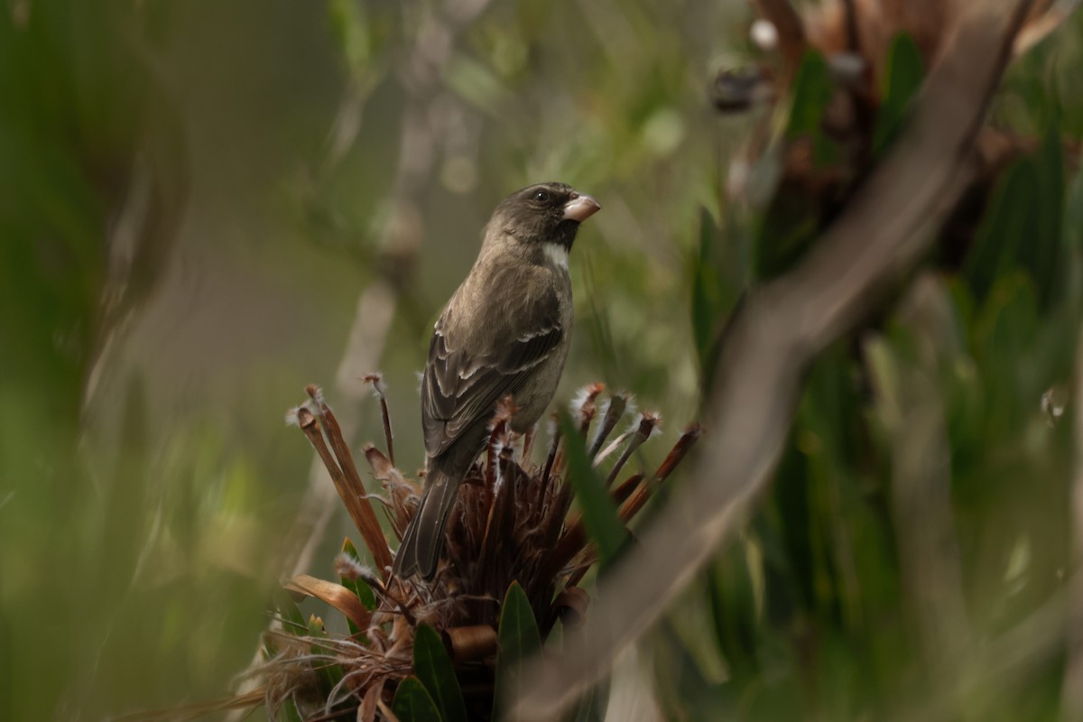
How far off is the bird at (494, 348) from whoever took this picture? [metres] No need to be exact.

Somewhere near 0.58 metres.

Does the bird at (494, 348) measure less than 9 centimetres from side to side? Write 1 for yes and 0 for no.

1

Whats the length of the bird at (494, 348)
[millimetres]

I'd guess 136 millimetres.

